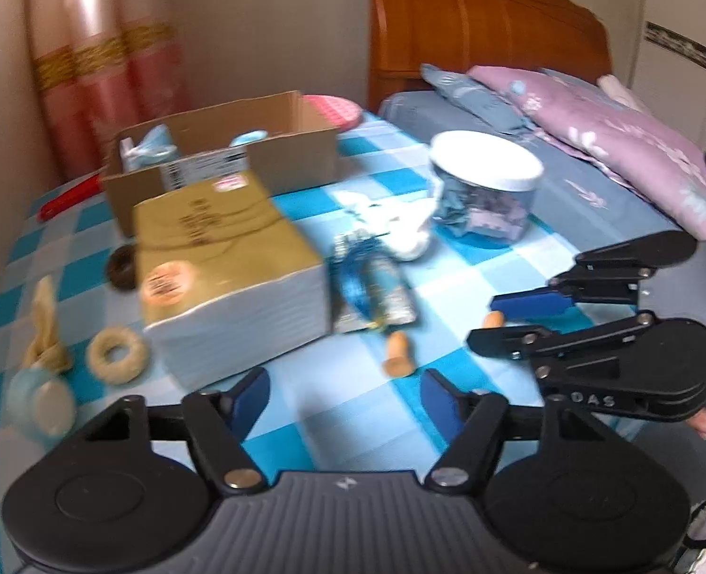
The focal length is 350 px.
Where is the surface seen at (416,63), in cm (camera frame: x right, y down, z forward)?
(22.2, -77.1, 102.1)

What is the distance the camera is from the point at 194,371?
6.74 inches

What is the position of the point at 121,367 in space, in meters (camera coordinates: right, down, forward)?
(-0.142, 0.049, 0.177)

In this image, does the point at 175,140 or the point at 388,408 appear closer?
the point at 388,408

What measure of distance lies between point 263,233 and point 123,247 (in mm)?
159

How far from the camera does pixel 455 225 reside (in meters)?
0.291

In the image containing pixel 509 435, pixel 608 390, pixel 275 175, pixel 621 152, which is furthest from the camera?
pixel 621 152

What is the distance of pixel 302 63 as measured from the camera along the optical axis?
1039mm

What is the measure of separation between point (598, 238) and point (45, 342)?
0.784 metres

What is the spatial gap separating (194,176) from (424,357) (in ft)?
0.789

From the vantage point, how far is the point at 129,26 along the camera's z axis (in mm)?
386

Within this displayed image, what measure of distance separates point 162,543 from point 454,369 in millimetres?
186

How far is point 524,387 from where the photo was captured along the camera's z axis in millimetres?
188

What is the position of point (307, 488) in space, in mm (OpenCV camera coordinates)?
(-8, 36, 55)

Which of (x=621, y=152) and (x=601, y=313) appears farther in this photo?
(x=621, y=152)

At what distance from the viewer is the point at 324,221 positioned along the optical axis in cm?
30.5

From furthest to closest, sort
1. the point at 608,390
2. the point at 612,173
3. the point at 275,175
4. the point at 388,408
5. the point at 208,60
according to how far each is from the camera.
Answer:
the point at 208,60 → the point at 612,173 → the point at 275,175 → the point at 388,408 → the point at 608,390

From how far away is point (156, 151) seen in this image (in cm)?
25.3

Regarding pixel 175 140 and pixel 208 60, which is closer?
pixel 175 140

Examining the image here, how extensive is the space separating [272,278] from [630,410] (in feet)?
0.556

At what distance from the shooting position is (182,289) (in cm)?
15.7

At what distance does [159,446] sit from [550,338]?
210 mm

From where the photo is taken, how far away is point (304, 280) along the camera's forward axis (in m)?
0.175
